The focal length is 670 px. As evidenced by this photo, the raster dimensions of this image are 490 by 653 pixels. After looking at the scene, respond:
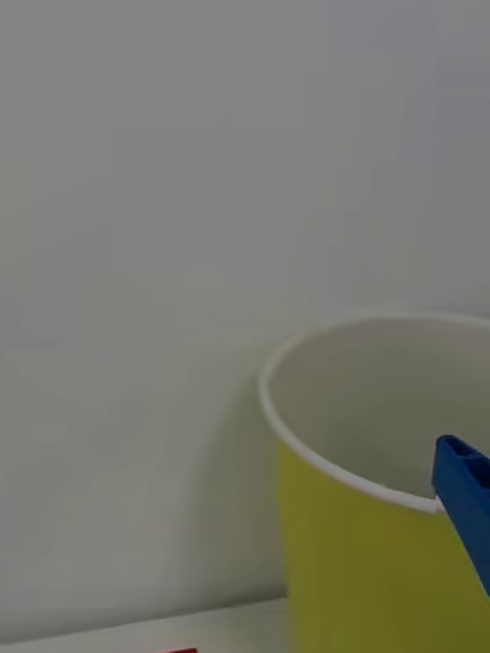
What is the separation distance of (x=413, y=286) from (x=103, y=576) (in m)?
0.31

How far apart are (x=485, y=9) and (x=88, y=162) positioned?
0.847 ft

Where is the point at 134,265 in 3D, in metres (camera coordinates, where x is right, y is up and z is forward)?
(-0.069, 0.038, 0.408)

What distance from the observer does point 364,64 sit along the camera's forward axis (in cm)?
39.5

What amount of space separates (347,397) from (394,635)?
15.9 cm

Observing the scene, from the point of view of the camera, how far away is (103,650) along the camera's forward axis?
1.616 ft

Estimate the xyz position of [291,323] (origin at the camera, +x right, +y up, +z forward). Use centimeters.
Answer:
(3.1, 0.3, 45.2)

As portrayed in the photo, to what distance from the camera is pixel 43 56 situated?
347 mm

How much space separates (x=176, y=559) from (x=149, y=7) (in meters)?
0.39

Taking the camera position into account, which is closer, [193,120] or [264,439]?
[193,120]

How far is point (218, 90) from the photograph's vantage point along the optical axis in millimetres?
379

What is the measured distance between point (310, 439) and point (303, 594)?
0.333 ft

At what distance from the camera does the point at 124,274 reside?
40.9 centimetres

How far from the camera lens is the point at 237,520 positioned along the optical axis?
1.668 ft

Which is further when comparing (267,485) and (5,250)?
(267,485)

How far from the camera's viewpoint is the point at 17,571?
18.88 inches

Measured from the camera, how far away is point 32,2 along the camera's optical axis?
336mm

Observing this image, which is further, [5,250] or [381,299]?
[381,299]

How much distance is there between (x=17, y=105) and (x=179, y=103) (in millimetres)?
92

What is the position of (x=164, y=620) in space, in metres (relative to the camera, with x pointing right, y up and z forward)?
(-0.062, -0.223, 0.518)

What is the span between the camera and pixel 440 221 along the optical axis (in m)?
0.45
